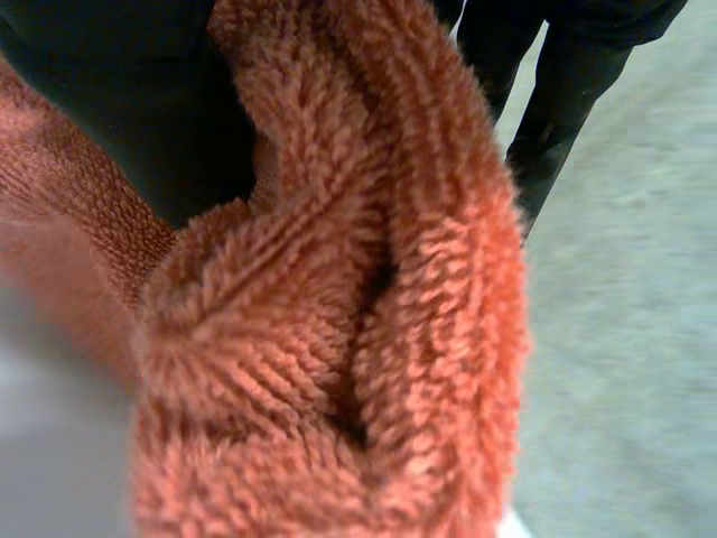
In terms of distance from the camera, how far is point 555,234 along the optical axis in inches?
22.92

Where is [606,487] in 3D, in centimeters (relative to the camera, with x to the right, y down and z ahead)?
(29.8, 26.2, 51.7)

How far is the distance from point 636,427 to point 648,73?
0.439 metres

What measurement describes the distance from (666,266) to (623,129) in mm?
182

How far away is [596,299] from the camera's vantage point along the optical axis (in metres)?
0.547

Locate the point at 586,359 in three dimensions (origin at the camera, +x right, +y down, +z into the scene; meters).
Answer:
(0.287, 0.116, 0.544)

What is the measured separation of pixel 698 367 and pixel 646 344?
54 mm

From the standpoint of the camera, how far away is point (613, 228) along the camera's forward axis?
21.66 inches

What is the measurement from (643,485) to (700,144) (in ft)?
1.338

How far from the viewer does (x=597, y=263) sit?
1.812 feet

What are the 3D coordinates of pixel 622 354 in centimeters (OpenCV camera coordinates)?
(32.2, 10.8, 52.8)

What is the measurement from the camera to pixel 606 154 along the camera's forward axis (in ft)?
1.854

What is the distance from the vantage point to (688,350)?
501 millimetres

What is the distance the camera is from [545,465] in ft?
1.797

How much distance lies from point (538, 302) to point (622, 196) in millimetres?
167

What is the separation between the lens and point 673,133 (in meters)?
0.537

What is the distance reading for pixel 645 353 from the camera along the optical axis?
51.7 cm

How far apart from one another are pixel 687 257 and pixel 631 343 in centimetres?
12.0
